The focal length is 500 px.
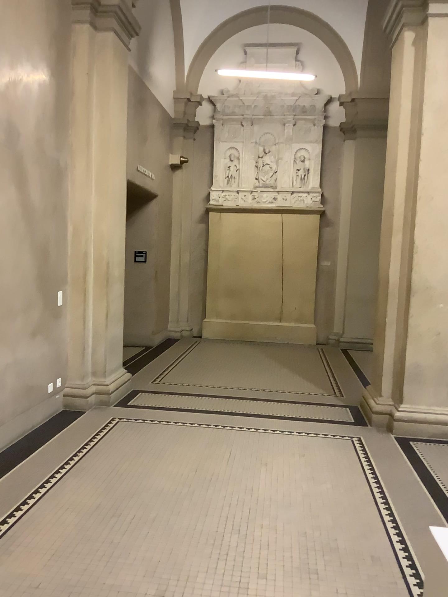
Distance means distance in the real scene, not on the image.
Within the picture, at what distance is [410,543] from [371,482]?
32.0 inches

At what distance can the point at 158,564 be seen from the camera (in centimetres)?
260

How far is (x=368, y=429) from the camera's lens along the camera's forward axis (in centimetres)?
475

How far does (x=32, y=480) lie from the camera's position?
345 cm

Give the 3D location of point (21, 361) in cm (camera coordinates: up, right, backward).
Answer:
(-60, -174, -428)

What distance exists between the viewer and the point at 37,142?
4.47m

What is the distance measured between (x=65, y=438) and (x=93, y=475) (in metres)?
0.77

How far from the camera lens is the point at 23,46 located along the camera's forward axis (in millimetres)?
4062

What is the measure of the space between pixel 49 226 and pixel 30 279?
723mm

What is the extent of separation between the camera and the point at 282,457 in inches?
160

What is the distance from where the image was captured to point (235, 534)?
2906mm

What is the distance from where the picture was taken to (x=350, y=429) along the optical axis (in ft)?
15.5

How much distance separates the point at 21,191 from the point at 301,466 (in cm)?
319

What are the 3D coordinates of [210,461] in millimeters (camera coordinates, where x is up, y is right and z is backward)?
(-1338, -103, -3908)

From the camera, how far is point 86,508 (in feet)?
10.3

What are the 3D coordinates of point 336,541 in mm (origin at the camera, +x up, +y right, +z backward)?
(-1444, 654, -2875)
